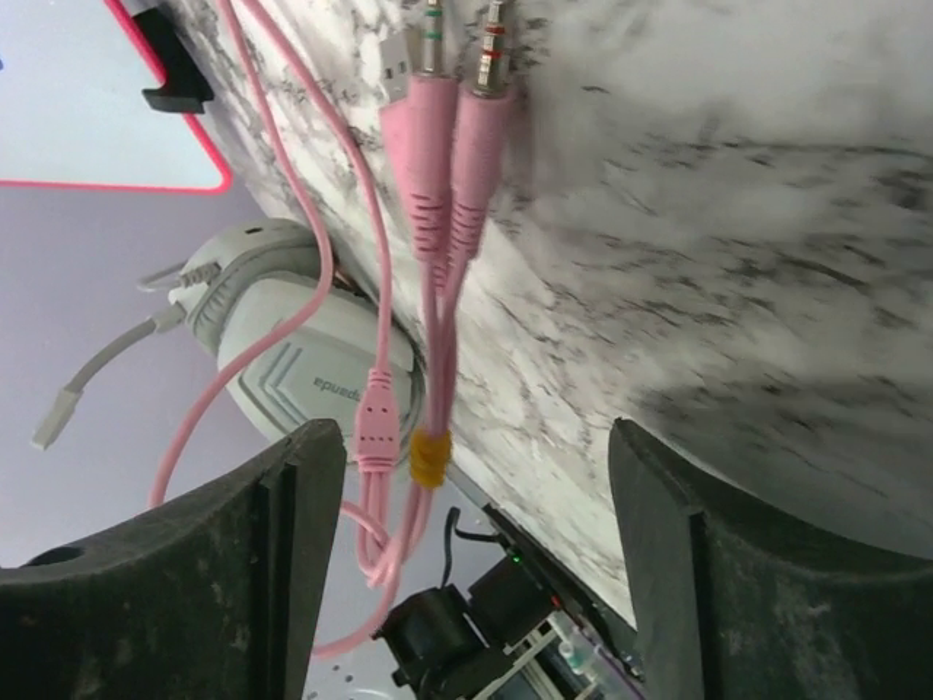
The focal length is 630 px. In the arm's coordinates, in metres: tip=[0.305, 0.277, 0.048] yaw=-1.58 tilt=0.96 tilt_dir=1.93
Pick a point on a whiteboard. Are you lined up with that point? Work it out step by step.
Whiteboard: pixel (13, 79)
Going straight down, the gripper lands at: (583, 354)
Gap right in the image ≈ -0.358 m
Gap up in the image ≈ -0.121 m (as if seen from straight overhead; perspective puts the point's pixel above the landing spot)
Image right, in the arm's axes = (cos(yaw), sin(yaw)) = (cos(-1.58), sin(-1.58)) = (-0.009, -1.000)
Image up, in the arm's axes = (-sin(yaw), cos(yaw)) = (1.000, -0.009)
Move = gap right × image right + gap up × image up = -0.358 × (-0.009, -1.000) + (-0.121) × (1.000, -0.009) = (-0.118, 0.359) m
Target = tip + move = (0.305, 0.277) + (-0.118, 0.359) = (0.187, 0.636) m
Distance to move = √((-0.118)² + 0.359²) = 0.378 m
Lined up (within 0.02 m)? 0.378 ≥ 0.02, so no
